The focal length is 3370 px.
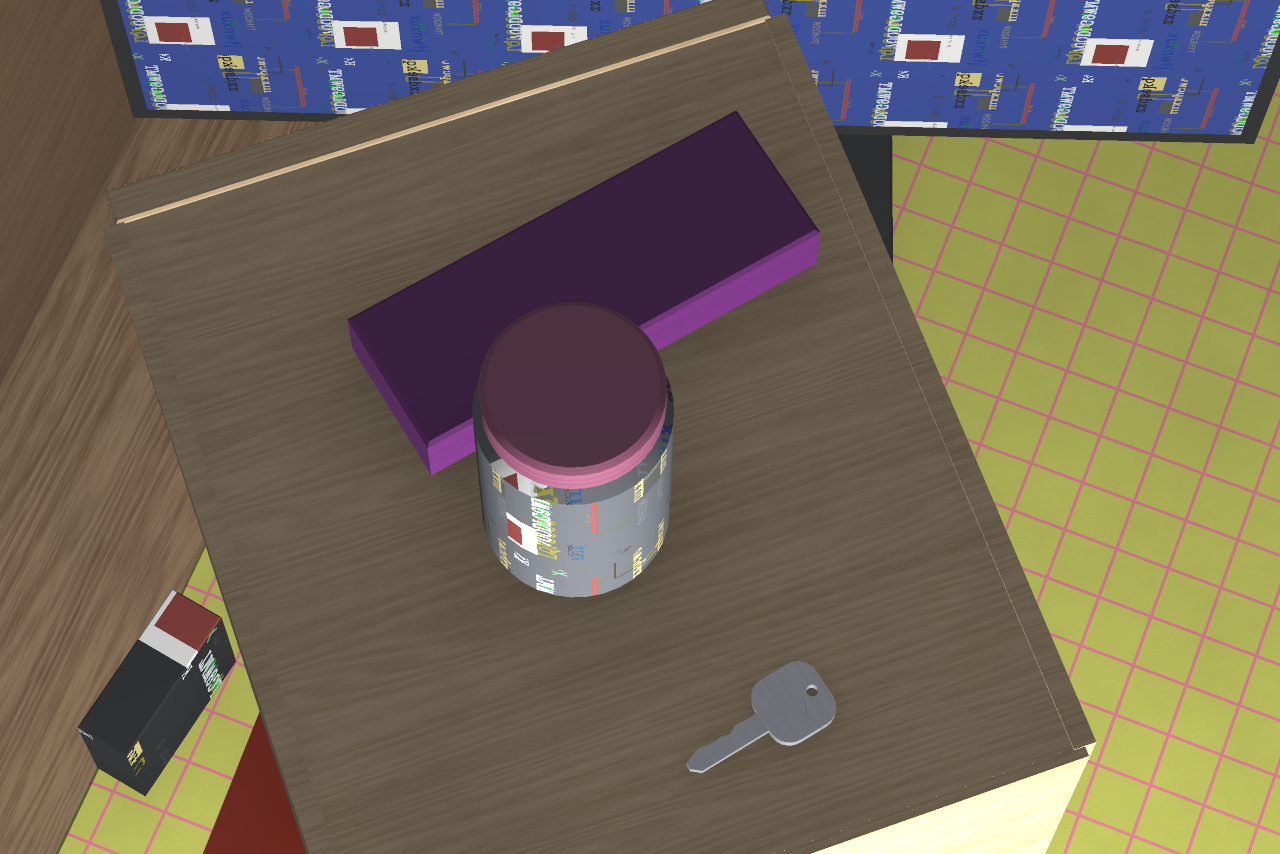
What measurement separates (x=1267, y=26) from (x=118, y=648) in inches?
42.64

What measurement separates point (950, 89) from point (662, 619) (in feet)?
2.202

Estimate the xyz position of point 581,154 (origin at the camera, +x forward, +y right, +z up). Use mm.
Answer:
(1185, -21, 96)

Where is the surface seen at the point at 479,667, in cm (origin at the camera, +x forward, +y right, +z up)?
(111.3, -5.3, -7.9)

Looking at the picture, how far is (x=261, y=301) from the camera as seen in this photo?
1.163 meters

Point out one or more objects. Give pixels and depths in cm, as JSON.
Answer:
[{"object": "key", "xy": [775, 714], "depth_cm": 110.5}, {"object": "jar", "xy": [574, 449], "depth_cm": 102.2}]

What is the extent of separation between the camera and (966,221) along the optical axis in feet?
6.041

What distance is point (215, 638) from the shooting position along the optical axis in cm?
168.6

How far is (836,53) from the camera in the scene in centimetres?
169.7

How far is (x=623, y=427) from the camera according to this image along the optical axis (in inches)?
40.35

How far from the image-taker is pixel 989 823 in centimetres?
114.2

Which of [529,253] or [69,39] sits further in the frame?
[69,39]

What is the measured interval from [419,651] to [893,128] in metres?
0.726

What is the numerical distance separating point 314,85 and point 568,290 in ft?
2.088

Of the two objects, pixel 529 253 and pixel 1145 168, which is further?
pixel 1145 168

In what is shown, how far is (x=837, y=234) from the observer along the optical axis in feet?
3.851

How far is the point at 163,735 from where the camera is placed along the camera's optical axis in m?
1.689
